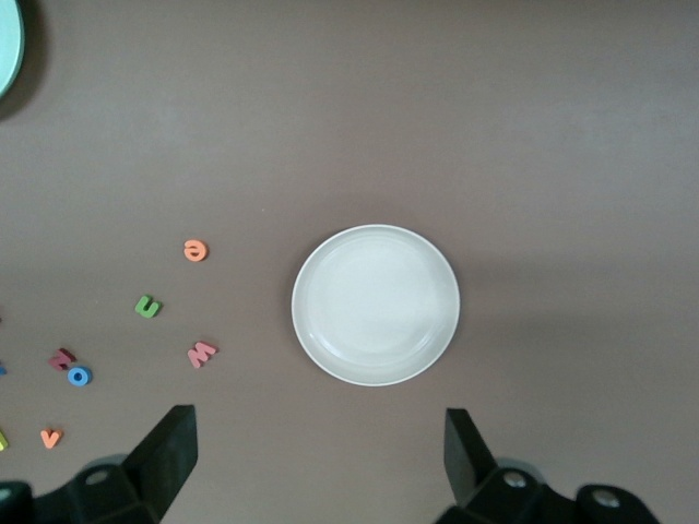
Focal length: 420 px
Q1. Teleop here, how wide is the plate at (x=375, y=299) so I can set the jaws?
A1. It measures about 198 mm.

